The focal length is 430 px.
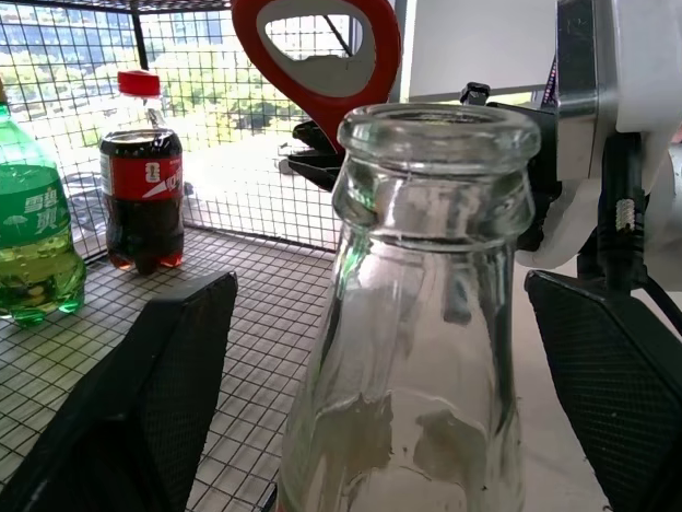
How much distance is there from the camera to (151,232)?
349 millimetres

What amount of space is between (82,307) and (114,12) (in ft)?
0.844

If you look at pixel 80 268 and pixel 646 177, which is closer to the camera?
pixel 646 177

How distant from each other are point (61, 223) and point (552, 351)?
0.301 metres

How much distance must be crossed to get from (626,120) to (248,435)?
0.672ft

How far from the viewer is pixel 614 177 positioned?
0.327ft

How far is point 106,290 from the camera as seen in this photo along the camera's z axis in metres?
0.343

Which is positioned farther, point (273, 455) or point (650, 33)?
point (273, 455)

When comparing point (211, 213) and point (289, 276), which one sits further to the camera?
point (211, 213)

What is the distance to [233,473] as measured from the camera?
19.8cm

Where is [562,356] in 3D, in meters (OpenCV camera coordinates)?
(0.044, 0.020, 0.084)

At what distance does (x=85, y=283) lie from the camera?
350 mm

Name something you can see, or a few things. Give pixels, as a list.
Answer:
- red bottle opener [317, 48]

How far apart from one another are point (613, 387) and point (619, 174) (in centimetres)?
5.6

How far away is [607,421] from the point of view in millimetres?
68

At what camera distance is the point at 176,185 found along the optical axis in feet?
1.144

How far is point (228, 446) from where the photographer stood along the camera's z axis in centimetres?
21.2

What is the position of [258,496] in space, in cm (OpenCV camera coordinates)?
(-3.6, 10.5, 18.9)
